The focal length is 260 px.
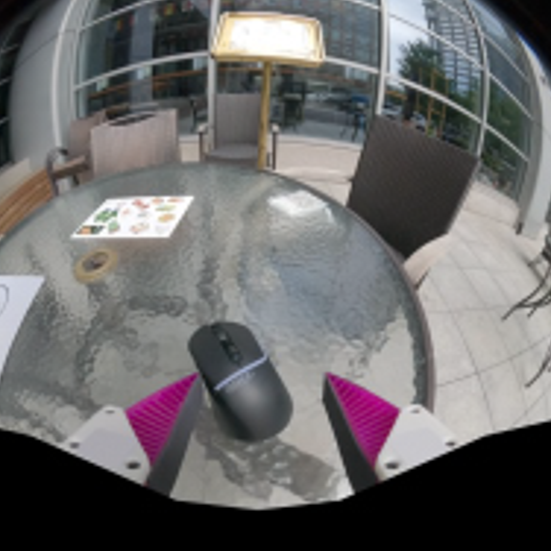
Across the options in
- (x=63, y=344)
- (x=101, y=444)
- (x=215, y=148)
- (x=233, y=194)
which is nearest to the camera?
(x=101, y=444)

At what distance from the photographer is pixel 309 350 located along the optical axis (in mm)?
247

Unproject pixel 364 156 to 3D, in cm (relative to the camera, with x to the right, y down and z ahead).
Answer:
(39.2, -50.9, 97.5)

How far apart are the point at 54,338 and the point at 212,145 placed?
2.386 metres

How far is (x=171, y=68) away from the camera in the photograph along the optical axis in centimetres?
198.4

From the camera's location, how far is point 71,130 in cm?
182.2

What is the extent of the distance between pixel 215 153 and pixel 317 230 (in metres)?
1.853

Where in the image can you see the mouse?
(238, 376)

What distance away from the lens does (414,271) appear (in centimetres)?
51.0

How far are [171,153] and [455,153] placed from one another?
130.9cm

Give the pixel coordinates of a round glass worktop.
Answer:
(106, 317)

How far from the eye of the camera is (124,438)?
71mm

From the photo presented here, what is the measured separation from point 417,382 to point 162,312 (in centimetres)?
28.6

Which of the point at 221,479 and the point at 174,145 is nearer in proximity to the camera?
the point at 221,479

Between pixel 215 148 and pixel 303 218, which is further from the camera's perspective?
pixel 215 148

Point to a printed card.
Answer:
[136, 218]

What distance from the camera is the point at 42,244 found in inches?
13.33

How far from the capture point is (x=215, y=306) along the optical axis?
278mm

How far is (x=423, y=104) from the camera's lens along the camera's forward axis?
7.416ft

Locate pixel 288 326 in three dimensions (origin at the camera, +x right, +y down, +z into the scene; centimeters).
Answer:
(1.4, 5.4, 26.8)
